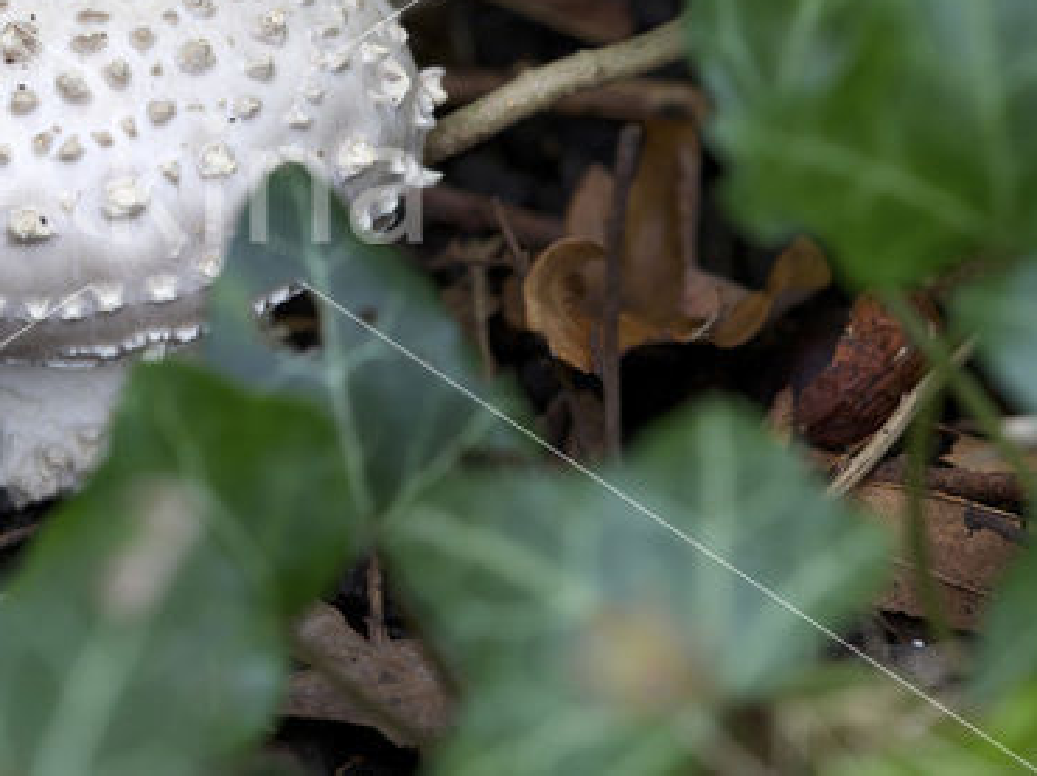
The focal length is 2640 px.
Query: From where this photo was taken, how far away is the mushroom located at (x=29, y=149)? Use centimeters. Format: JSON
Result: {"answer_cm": 27.4}
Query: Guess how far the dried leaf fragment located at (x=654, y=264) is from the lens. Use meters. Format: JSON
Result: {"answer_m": 0.339}
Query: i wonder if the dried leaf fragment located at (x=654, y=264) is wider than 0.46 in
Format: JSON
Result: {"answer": true}
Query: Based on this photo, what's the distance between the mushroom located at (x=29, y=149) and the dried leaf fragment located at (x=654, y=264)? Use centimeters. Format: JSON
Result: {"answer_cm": 10.1}
